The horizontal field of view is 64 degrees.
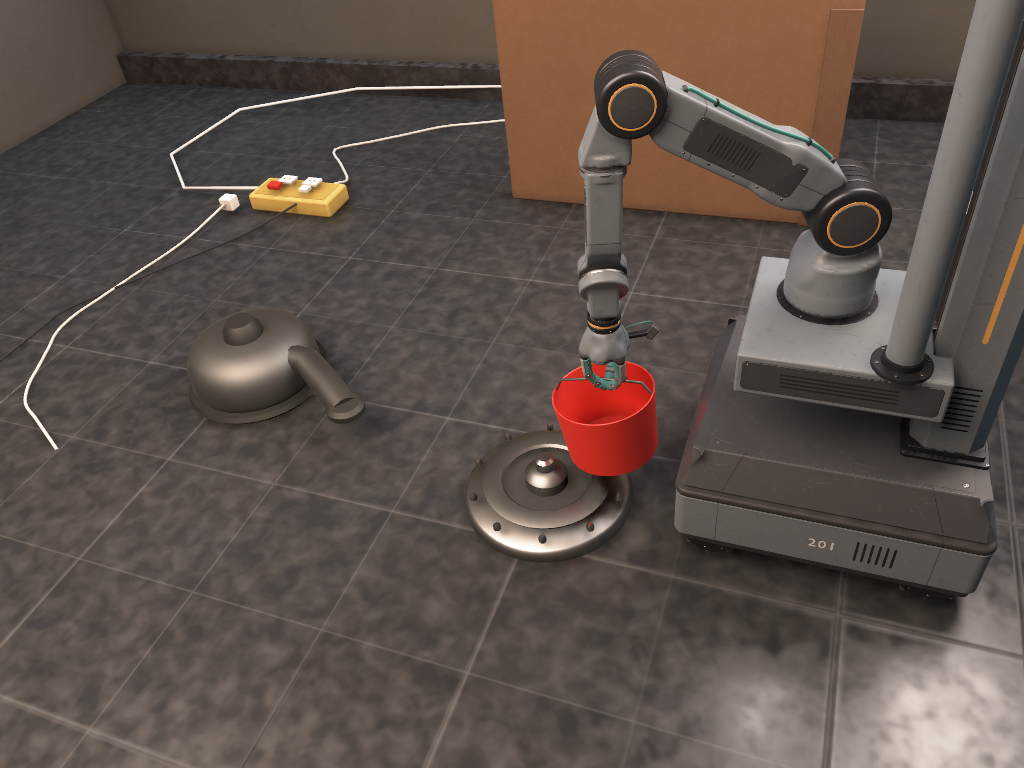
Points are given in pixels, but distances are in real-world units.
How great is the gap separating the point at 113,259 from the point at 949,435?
2.50 metres

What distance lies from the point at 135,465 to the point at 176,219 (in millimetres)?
1248

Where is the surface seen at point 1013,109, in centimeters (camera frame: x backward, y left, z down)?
(-103.0, -63.1, -34.5)

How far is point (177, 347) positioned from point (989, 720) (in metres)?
2.06

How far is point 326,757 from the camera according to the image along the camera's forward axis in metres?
1.36

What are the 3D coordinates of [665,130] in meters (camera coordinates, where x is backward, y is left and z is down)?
(-1.182, -0.222, -0.366)

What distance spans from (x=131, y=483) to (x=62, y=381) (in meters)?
0.53

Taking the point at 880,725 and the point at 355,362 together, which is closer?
the point at 880,725

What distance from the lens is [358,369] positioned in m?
2.14

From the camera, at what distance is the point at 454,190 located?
2.84 m

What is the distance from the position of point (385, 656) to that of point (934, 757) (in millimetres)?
916

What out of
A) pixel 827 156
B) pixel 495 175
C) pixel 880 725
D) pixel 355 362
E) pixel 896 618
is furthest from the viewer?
pixel 495 175

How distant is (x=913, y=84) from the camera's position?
9.292ft

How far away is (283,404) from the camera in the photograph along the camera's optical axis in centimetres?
202.8

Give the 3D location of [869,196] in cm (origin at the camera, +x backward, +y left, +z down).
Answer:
(-121.6, -53.1, -27.8)

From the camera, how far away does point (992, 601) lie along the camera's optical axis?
145.9 cm

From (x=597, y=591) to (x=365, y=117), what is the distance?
2.52m

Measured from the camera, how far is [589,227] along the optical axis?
4.232 feet

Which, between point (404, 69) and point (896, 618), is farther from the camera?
point (404, 69)

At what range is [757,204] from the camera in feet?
8.09

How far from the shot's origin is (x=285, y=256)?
2613 mm

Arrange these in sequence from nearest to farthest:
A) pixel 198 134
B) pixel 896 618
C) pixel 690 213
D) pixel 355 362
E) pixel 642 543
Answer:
1. pixel 896 618
2. pixel 642 543
3. pixel 355 362
4. pixel 690 213
5. pixel 198 134

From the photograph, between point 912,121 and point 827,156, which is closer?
point 827,156
